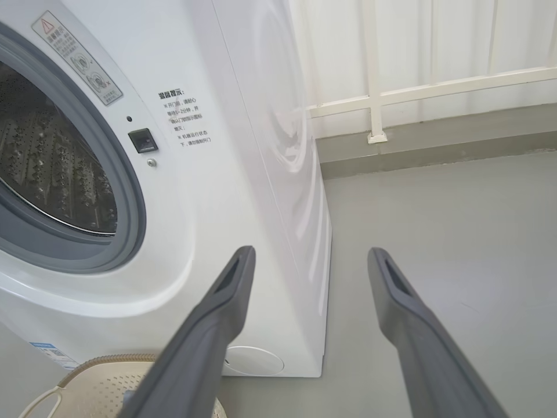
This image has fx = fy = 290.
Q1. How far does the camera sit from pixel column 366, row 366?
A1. 478 millimeters

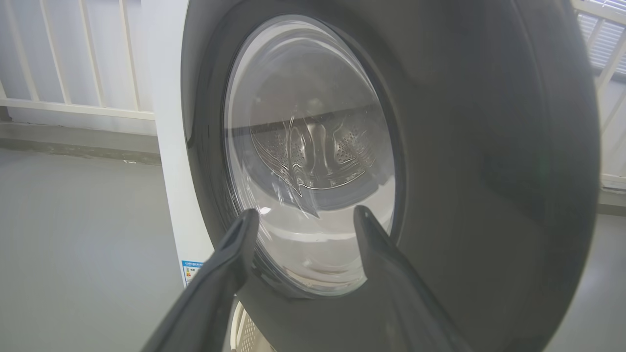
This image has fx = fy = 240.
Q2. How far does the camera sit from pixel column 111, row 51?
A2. 993 millimeters

